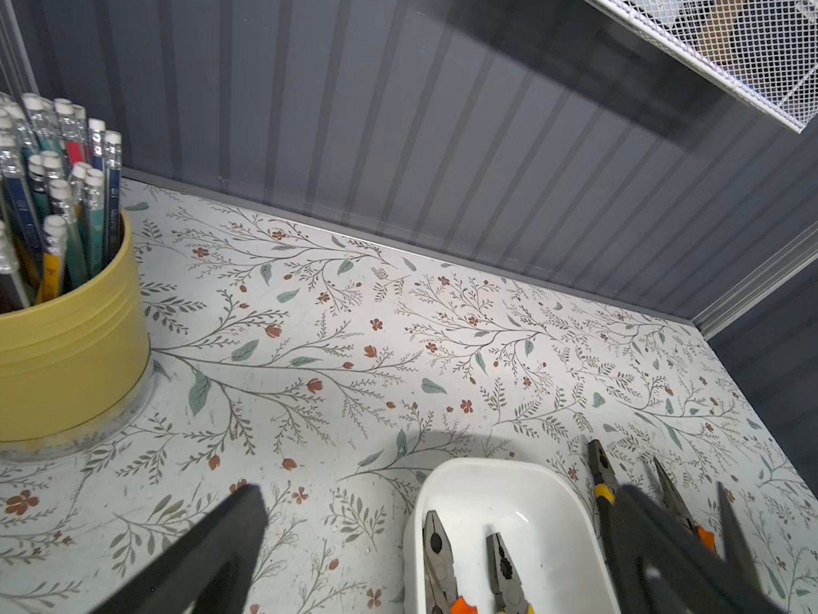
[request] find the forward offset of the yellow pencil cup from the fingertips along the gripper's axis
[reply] 9.3cm
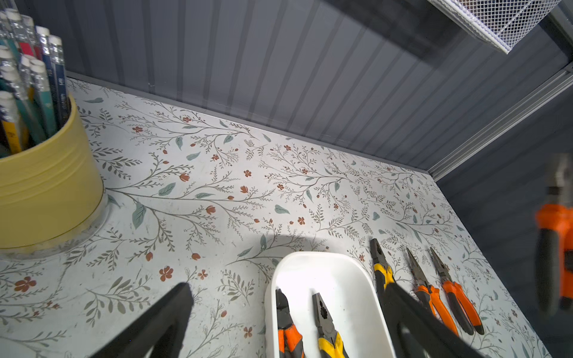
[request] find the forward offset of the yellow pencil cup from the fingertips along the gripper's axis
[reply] 8.9cm
